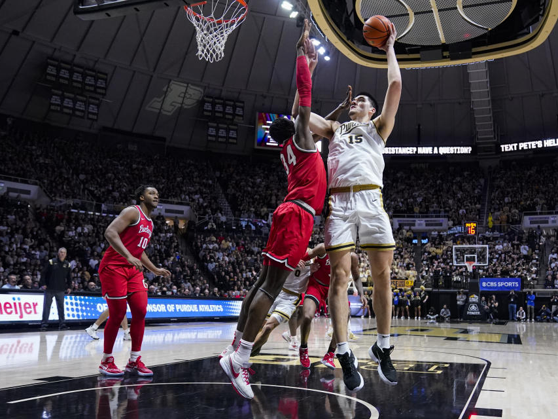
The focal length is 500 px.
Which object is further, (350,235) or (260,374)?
(260,374)

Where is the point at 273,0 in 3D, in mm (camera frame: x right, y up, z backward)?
(-285, 10178, -24416)

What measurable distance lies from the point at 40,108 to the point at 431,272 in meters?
22.4

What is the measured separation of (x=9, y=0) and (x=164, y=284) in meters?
14.2

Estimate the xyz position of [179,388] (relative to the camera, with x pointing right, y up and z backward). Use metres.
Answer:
(-0.95, -1.72, -4.83)

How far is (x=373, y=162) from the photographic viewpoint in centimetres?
450

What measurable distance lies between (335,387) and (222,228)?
23.3m

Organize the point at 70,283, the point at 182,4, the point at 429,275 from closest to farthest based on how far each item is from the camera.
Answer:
the point at 182,4 → the point at 70,283 → the point at 429,275

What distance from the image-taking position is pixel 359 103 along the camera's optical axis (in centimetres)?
478

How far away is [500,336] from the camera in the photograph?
494 inches

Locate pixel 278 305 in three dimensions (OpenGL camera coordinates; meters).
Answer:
(-0.01, -1.37, -7.17)

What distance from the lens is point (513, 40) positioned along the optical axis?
286 inches

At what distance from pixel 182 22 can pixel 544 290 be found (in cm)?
2202

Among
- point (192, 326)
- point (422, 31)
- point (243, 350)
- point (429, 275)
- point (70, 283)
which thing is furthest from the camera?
point (429, 275)

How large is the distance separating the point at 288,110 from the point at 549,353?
24.8 meters

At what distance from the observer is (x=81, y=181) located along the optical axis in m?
26.5

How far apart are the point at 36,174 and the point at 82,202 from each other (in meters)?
2.62

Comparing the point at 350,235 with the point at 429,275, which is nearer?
the point at 350,235

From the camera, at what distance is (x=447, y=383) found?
17.2 feet

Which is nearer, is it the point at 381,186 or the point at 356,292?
the point at 381,186

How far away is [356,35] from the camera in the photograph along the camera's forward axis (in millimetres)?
7994

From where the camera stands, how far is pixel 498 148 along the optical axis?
3310 cm

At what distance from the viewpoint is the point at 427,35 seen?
24.4ft
